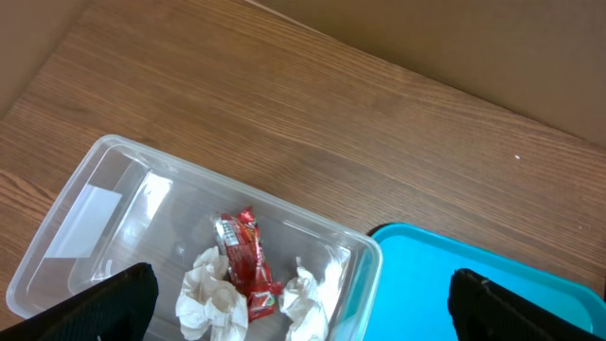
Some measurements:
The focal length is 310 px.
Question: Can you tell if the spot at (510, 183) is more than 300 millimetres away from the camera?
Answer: Yes.

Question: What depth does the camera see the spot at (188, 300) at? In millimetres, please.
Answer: 304

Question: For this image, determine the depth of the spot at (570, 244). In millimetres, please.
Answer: 398

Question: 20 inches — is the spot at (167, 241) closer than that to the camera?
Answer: Yes.

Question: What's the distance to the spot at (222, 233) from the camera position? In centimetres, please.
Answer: 36.8

